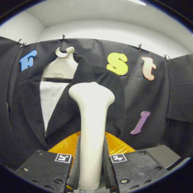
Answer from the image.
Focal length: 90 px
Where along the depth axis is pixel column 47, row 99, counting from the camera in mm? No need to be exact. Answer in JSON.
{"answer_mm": 214}
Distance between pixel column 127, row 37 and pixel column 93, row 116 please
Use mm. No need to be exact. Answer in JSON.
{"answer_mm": 1020}
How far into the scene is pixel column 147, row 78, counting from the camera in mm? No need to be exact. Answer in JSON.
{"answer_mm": 705}
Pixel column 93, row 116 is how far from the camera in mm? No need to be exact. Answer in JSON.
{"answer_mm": 120}
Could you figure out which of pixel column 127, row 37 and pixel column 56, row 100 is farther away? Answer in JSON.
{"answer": "pixel column 127, row 37"}
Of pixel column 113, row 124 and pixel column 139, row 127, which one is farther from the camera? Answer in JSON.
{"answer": "pixel column 139, row 127"}
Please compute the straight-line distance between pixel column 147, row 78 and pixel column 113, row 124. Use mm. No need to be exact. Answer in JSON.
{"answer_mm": 707}
